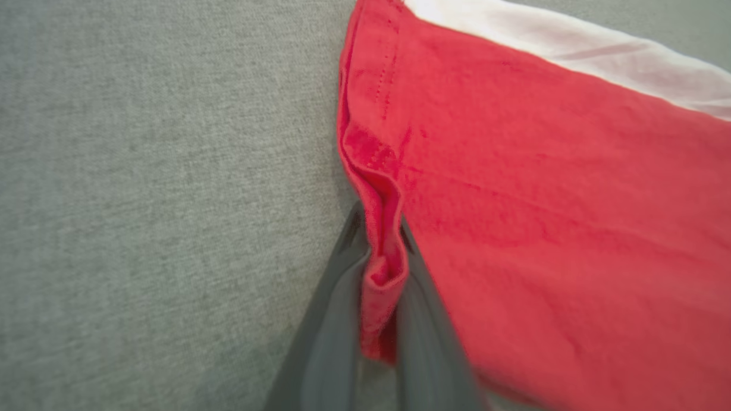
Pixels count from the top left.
Input: Range to pixel x=467, y=298?
Output: 0.091 metres
Input: Which is nearer in depth, pixel x=57, y=251 or pixel x=344, y=47?
Output: pixel x=57, y=251
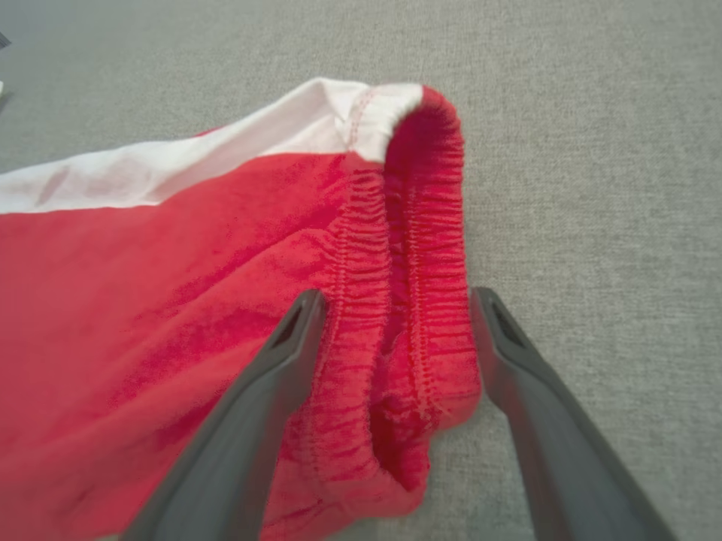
Input: Range to the gathered red elastic waistband at x=421, y=226?
Output: 0.118 metres
Input: Which is nearer in depth, pixel x=540, y=365 or pixel x=549, y=258?
Output: pixel x=540, y=365
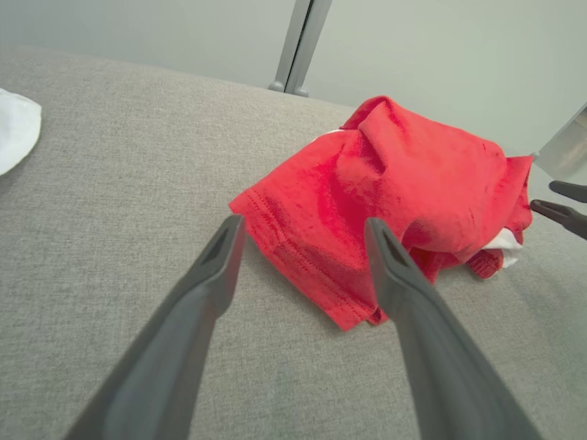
Input: Range to pixel x=199, y=276?
Output: 0.076 metres
Input: Which is nearer in depth, pixel x=119, y=288 or pixel x=444, y=114?
Output: pixel x=119, y=288
